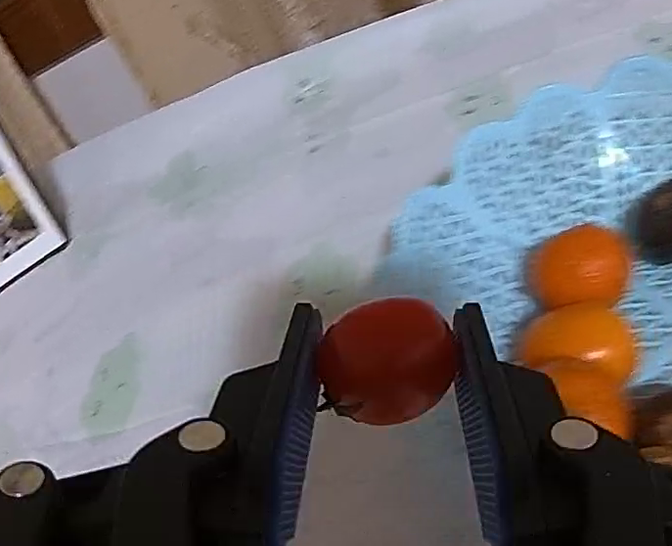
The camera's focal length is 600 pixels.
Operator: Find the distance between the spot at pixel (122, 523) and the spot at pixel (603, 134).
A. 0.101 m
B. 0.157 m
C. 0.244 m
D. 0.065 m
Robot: C
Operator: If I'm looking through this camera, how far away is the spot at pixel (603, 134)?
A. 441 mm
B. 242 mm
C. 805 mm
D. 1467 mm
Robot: B
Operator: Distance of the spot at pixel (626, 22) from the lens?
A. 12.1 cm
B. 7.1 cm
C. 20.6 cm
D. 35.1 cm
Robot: D
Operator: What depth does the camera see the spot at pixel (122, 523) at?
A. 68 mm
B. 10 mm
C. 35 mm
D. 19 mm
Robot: A
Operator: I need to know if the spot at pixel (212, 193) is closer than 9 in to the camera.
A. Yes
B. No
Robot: B
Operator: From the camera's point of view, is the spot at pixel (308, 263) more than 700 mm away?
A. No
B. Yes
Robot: A
